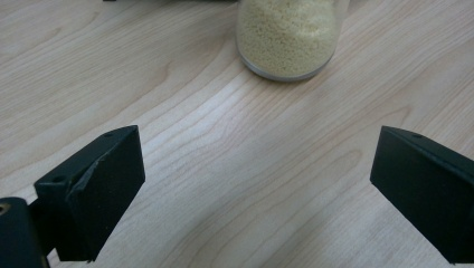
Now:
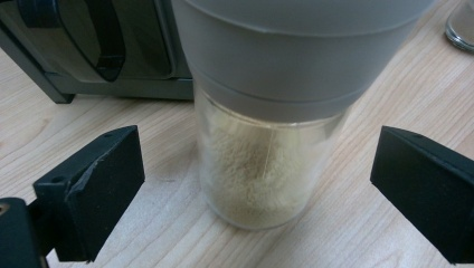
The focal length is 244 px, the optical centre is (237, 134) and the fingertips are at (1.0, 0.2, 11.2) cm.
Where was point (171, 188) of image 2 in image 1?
[208, 59]
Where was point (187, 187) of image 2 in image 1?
[222, 58]
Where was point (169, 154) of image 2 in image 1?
[205, 36]
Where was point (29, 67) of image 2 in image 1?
out of view
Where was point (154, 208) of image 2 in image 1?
[192, 73]
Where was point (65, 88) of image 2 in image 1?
out of view
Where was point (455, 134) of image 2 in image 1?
[464, 33]
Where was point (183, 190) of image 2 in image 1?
[219, 60]
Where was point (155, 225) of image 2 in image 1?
[196, 82]
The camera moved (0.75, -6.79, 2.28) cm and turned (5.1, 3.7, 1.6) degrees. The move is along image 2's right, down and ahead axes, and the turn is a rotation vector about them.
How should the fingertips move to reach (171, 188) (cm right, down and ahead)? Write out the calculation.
In image 1: (208, 59)
Lens distortion: small
Corrected for the turn = (208, 59) rotated by (-5.1, -3.7, -1.6) degrees = (191, 83)
Shift in y = 83 - 188 = -105 px
Pixels from centre = 83 - 134 = -51 px
Depth = (focal length * move down - pixels from centre * move ahead) / shift = (244 * (-6.79) - (-51) * 2.28) / (-105) = (-1656.76 - (-116.28)) / (-105) = -1540.48 / (-105) = 14.7 cm
Right of the camera = (x - centre x) * depth / focal length = (171 - 237) * 14.7 / 244 = -4.0 cm
Down from the camera = (y - centre y) * depth / focal length = (188 - 134) * 14.7 / 244 = 3.3 cm
From the fingertips = (right, down, depth) - fingertips = (-4.0, 3.3, 14.7) - (1.0, 0.2, 11.2) = (-5.0, 3.1, 3.5) cm
Between the fingers? no
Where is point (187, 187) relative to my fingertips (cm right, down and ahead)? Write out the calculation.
In image 1: (222, 58)
Lens distortion: small
Corrected for the turn = (222, 58) rotated by (-5.1, -3.7, -1.6) degrees = (205, 82)
Shift in y = 82 - 187 = -105 px
Pixels from centre = 82 - 134 = -52 px
Depth = (focal length * move down - pixels from centre * move ahead) / shift = (244 * (-6.79) - (-52) * 2.28) / (-105) = (-1656.76 - (-118.56)) / (-105) = -1538.2 / (-105) = 14.6 cm
Right of the camera = (x - centre x) * depth / focal length = (187 - 237) * 14.6 / 244 = -3.0 cm
Down from the camera = (y - centre y) * depth / focal length = (187 - 134) * 14.6 / 244 = 3.2 cm
From the fingertips = (right, down, depth) - fingertips = (-3.0, 3.2, 14.6) - (1.0, 0.2, 11.2) = (-4.0, 3.0, 3.4) cm
Between the fingers? no
